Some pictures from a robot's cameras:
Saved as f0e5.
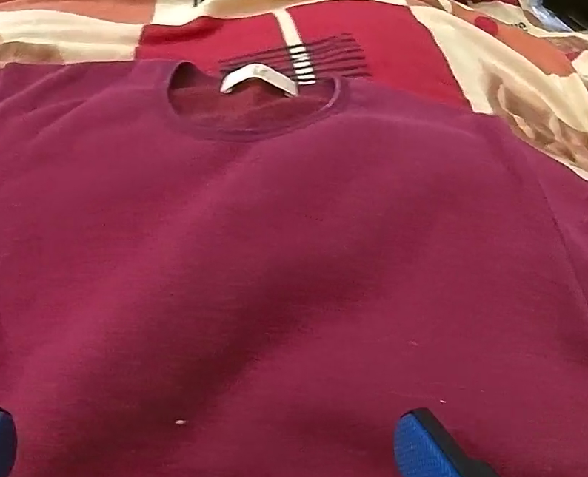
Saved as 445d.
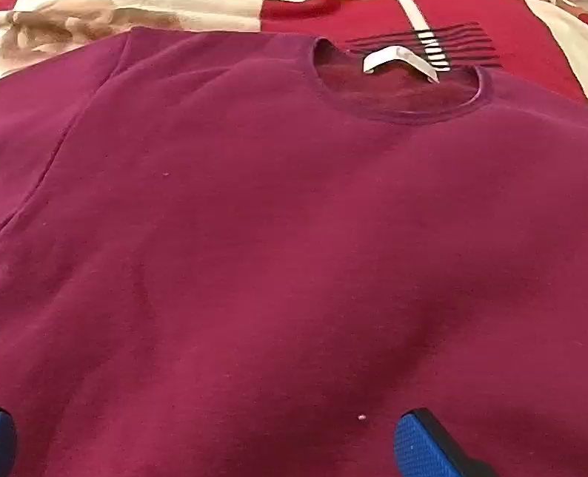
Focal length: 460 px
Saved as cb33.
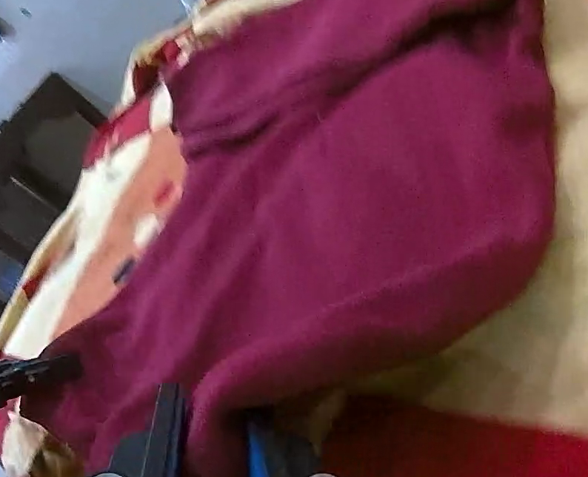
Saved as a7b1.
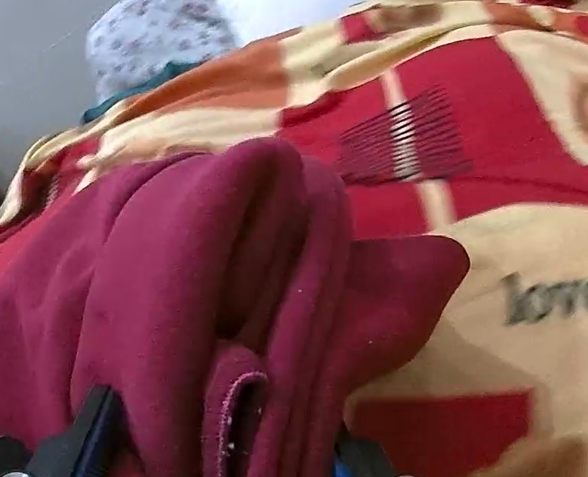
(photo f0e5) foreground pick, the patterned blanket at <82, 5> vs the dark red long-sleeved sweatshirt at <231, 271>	dark red long-sleeved sweatshirt
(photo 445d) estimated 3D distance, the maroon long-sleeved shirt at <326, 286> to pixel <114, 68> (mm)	172
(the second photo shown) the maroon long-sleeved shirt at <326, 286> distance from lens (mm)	158
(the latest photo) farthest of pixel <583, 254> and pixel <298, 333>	pixel <583, 254>
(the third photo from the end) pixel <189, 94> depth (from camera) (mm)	220
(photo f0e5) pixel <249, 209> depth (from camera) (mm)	186
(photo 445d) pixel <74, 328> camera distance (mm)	158
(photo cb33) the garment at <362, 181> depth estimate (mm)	254
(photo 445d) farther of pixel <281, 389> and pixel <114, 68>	pixel <114, 68>
